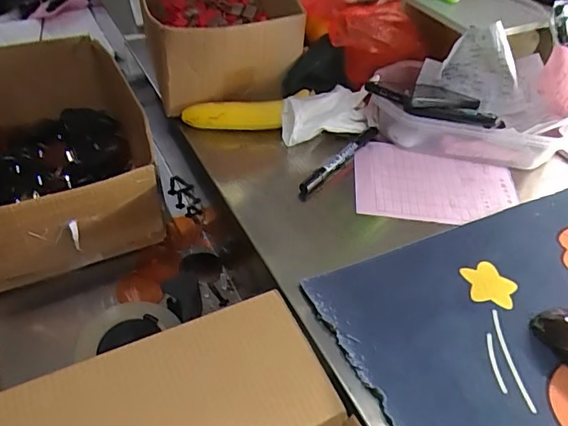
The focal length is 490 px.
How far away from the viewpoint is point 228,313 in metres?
0.469

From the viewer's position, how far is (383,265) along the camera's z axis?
528 millimetres

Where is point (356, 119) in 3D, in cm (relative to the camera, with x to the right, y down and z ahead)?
(10.2, -13.2, 68.3)

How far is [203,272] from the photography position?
2.251ft

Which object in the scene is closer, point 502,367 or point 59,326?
point 502,367

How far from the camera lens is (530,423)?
0.416m

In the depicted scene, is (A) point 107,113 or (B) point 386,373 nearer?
(B) point 386,373

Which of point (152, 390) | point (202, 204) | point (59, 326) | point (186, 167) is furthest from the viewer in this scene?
point (186, 167)

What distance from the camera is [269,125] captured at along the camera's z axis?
675 millimetres

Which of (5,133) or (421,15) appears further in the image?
(5,133)

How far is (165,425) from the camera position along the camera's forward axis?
40.5 cm

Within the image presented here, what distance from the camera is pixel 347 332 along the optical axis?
464mm

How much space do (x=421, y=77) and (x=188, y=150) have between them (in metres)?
0.415

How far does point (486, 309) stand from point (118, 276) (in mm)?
475

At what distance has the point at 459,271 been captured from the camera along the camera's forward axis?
1.732ft

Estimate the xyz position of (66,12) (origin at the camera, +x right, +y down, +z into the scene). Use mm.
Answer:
(-520, -479, 1135)

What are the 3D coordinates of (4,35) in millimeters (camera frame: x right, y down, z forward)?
(-611, -389, 1032)

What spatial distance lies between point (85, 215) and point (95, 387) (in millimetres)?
239

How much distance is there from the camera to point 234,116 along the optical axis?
664 millimetres

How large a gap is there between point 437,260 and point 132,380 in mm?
334

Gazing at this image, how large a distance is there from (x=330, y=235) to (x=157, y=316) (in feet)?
0.741

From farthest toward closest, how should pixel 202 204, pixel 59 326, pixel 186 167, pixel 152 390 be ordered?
pixel 186 167, pixel 202 204, pixel 59 326, pixel 152 390

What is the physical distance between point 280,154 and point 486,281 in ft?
1.004
